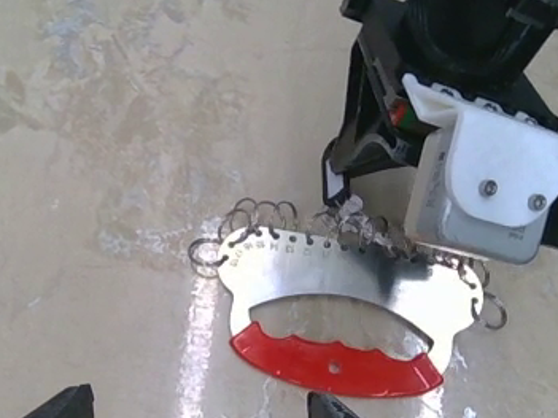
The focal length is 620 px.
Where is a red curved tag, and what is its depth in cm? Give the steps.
Position in the image: (334, 367)
Endpoints: (233, 347), (439, 386)
Apparent size = √((439 − 233)² + (386 − 347)²) = 210 px
Real size ≈ 11.6 cm
Depth = focal length × real size ÷ apparent size = 620 × 11.6 ÷ 210 = 34.2 cm
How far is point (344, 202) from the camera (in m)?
0.372
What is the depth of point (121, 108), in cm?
40.5
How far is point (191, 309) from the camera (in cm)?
36.1
